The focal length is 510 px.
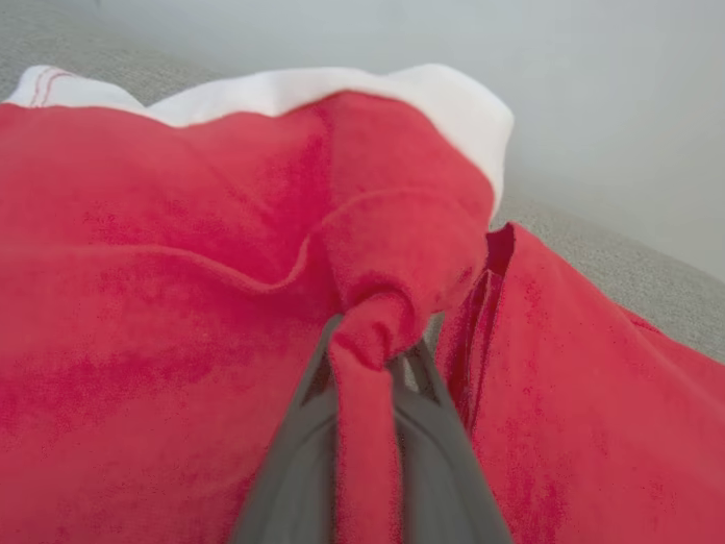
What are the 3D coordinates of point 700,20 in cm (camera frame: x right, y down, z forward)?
(19.8, -14.8, 29.9)

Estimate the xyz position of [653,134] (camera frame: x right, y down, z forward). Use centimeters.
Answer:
(20.5, -9.7, 35.8)

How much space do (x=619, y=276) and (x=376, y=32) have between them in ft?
0.755

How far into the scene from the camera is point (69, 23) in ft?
0.803

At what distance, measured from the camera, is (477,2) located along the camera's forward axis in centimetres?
33.1

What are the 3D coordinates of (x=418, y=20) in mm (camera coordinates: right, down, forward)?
(37, -165, 350)

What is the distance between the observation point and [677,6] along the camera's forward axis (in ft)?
0.977

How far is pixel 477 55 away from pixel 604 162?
4.94 inches

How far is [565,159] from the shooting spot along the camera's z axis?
393 millimetres

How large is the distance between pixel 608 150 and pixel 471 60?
121mm

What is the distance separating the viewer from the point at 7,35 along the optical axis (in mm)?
227

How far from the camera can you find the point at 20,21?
235mm

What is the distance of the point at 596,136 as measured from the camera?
14.65 inches

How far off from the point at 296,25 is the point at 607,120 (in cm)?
22.9

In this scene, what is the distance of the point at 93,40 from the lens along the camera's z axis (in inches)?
9.58

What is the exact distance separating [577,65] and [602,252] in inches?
5.55

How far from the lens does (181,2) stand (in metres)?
0.391
